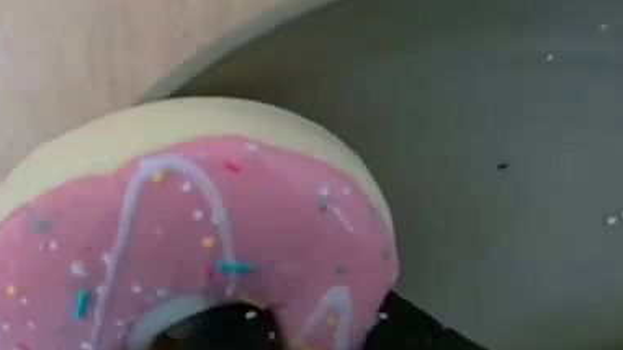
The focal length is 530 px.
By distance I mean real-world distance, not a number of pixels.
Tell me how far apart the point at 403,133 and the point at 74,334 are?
7.0 centimetres

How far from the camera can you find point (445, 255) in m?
0.112

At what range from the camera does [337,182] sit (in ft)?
0.265

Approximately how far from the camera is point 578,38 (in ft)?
0.318

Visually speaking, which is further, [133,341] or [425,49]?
[425,49]

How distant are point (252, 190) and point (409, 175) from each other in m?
0.042

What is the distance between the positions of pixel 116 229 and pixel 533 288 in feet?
0.271

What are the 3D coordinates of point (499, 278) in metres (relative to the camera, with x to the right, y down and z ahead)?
(0.038, 0.021, 0.111)

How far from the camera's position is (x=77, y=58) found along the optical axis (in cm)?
11.2

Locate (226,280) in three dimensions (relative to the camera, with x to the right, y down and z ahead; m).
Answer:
(-0.013, 0.016, 0.079)

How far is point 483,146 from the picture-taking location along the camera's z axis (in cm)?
10.4

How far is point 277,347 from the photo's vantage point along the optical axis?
8.1cm

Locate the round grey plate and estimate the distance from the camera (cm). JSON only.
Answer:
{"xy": [576, 108], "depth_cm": 10.1}

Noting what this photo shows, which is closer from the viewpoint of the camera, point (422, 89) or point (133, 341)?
point (133, 341)

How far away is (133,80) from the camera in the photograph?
112 mm

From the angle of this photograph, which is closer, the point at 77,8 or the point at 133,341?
the point at 133,341

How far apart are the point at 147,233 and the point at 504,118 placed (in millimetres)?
68

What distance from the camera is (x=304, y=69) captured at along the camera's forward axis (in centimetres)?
10.6

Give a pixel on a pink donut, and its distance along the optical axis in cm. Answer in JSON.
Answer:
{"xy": [169, 262], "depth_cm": 7.8}
